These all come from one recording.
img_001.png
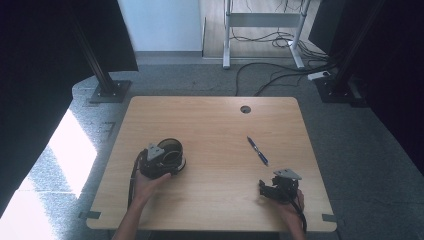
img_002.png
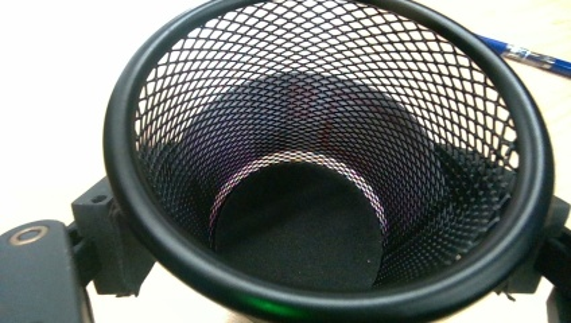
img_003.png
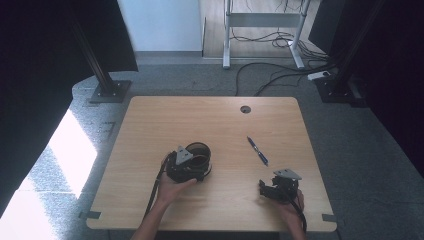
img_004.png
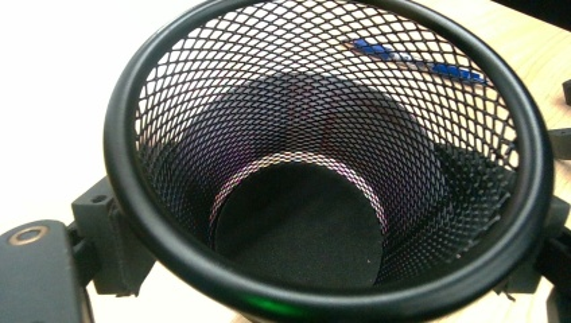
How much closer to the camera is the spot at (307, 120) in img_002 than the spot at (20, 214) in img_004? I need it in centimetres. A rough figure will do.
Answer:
4
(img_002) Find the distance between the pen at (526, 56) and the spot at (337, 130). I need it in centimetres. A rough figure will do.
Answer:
28
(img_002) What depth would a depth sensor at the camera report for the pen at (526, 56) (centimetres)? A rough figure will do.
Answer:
29
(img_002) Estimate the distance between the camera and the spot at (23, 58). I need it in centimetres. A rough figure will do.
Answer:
29
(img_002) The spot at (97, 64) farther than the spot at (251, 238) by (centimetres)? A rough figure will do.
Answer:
14
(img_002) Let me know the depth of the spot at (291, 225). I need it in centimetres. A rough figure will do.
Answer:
14
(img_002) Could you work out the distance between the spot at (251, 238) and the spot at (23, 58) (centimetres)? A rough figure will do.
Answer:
32
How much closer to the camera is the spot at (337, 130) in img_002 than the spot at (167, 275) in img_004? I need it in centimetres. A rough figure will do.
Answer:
2
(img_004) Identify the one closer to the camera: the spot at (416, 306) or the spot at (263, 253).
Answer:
spot at (416, 306)
